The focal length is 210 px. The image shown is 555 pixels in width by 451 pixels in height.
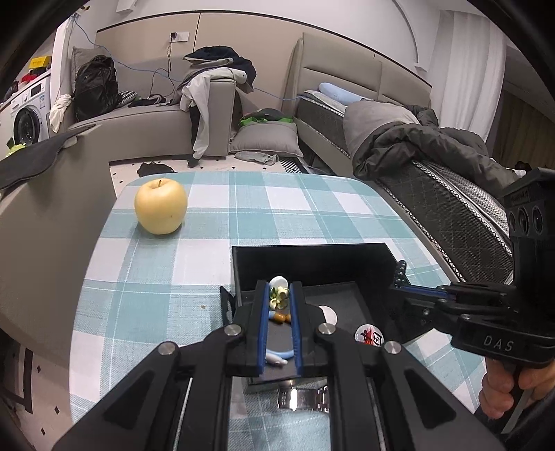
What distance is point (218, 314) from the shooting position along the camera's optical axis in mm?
206

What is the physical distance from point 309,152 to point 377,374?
1522mm

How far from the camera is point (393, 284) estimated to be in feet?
0.467

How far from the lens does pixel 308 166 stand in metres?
1.412

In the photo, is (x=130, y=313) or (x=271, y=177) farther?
(x=271, y=177)

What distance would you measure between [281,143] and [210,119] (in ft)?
1.606

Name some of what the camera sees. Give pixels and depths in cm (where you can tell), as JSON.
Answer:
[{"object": "metal link watch band", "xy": [300, 398]}, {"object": "yellow apple", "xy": [160, 205], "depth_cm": 22.9}]

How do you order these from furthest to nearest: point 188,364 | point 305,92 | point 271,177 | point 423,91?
point 423,91 > point 305,92 > point 271,177 > point 188,364

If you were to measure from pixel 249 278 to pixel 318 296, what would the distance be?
0.087 m

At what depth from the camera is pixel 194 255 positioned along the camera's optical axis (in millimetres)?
256

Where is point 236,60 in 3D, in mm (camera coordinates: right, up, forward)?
(-250, 1078, 957)

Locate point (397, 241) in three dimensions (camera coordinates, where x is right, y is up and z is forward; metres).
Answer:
(0.230, -0.010, 0.363)

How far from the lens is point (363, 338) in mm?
200

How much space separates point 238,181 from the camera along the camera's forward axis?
1.335ft

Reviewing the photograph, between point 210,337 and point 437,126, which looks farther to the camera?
point 437,126

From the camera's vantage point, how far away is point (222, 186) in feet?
1.270

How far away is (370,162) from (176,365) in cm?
84.5

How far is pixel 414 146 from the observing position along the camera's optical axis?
587 mm
